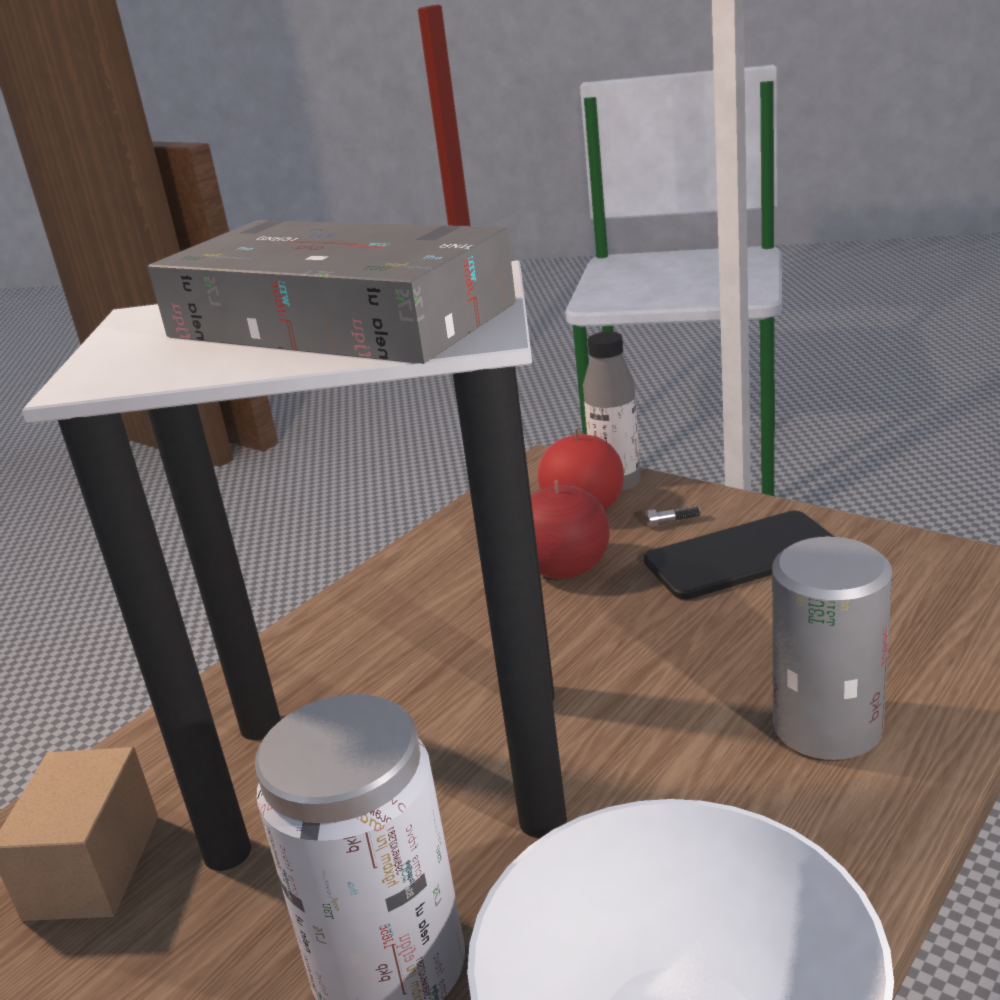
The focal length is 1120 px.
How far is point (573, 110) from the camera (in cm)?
403.2
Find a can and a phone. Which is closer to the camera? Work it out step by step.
Can: at (830, 646), depth ≈ 62.8 cm
Phone: at (729, 554), depth ≈ 87.4 cm
Compare the depths: 62.8 < 87.4
Closer to the camera: can
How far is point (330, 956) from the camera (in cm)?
51.9
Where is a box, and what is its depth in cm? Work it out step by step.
Pixel: (76, 834)
Edges: (75, 751), (82, 917)
Apparent size = √((82 - 75)² + (917 - 751)²) = 166 px
Actual size ≈ 9.5 cm
Distance = focal length × actual size / apparent size = 1120 × 9.5 / 166 = 64.1 cm
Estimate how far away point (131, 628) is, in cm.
57.4
